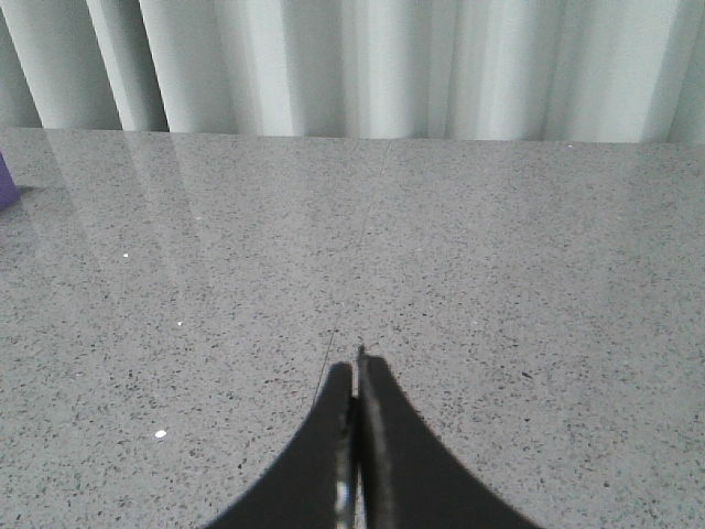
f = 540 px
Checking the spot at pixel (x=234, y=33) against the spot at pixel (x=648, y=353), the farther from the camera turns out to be the spot at pixel (x=234, y=33).
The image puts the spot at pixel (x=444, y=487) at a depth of 6.9 centimetres.
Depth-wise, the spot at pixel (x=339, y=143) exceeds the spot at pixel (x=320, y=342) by 27.2 centimetres.
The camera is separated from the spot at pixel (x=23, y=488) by 27.8 centimetres.
